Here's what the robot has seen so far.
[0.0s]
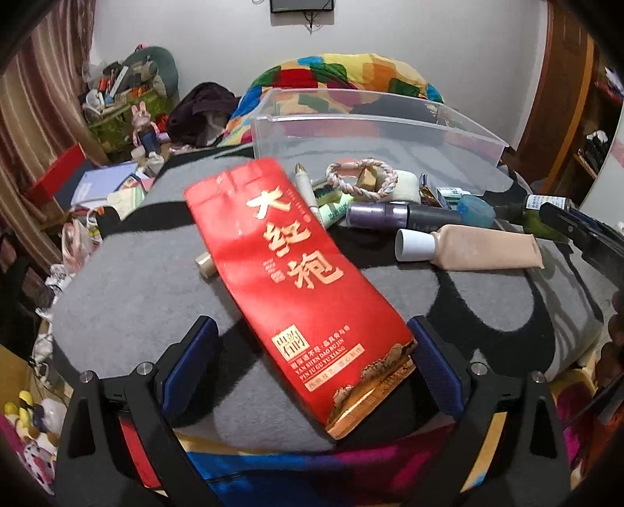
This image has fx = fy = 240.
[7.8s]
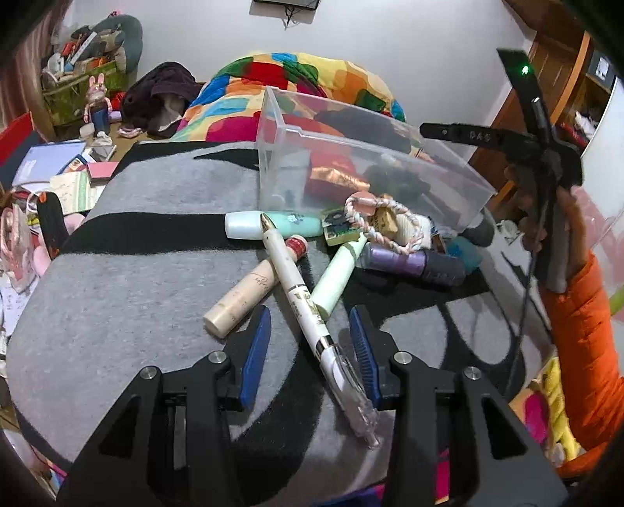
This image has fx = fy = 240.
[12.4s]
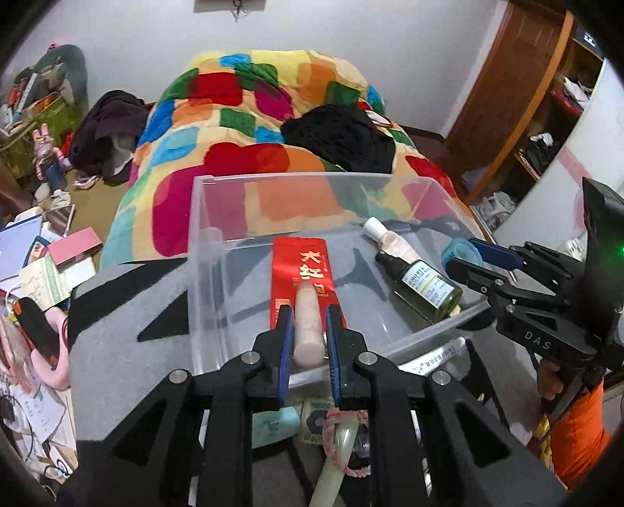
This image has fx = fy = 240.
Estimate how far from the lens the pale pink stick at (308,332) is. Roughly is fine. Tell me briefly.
Roughly 11 centimeters from the viewpoint.
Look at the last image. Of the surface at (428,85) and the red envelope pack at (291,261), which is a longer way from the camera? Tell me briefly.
The surface at (428,85) is the farther one.
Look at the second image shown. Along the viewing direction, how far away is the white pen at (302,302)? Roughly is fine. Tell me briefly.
Roughly 12 centimeters.
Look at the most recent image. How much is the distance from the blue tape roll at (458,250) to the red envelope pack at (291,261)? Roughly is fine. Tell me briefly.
Somewhere around 15 centimeters.
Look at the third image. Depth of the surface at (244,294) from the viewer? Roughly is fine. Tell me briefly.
Close to 20 centimeters.
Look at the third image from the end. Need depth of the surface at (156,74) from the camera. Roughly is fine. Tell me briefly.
Around 105 centimeters.
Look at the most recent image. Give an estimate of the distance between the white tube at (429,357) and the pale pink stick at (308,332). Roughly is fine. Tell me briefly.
I'd say 13 centimeters.
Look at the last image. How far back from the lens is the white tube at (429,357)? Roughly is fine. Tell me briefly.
It's roughly 17 centimeters from the lens.
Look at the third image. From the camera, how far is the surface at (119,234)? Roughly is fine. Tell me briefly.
Maybe 30 centimeters.
